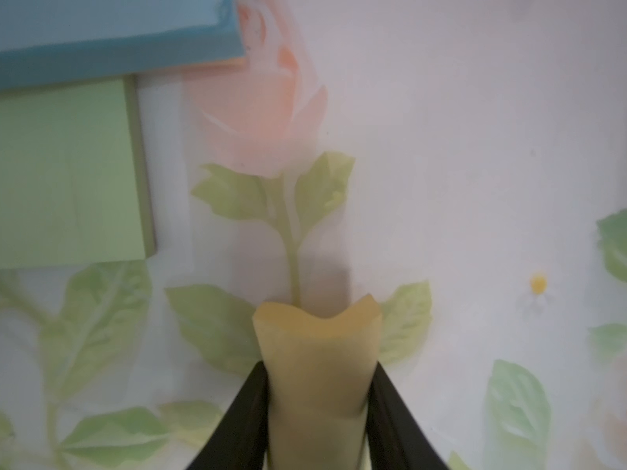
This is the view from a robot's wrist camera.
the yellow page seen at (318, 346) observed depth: 7.5 cm
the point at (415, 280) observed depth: 10.4 cm
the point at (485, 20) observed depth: 8.8 cm
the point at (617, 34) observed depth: 9.3 cm
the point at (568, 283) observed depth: 11.0 cm
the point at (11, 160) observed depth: 8.3 cm
